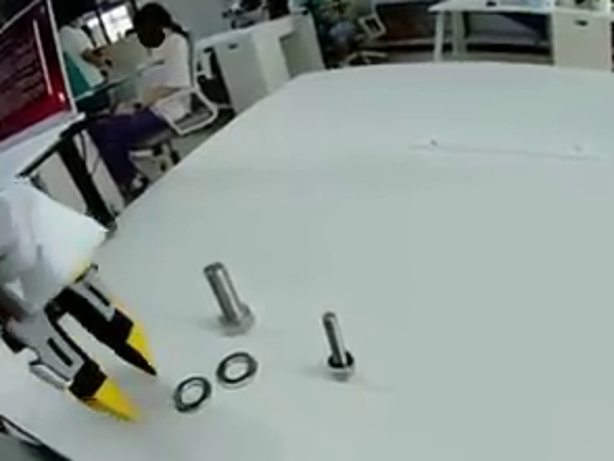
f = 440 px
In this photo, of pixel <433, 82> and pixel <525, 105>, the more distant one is pixel <433, 82>.
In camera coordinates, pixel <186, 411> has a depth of 32.6 cm.
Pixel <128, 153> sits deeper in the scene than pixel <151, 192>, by 158.2 cm.
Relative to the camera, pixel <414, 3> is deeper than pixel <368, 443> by 473.0 cm.
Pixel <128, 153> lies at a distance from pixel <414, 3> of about 433.5 cm.
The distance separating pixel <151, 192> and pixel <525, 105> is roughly 71.2 cm.
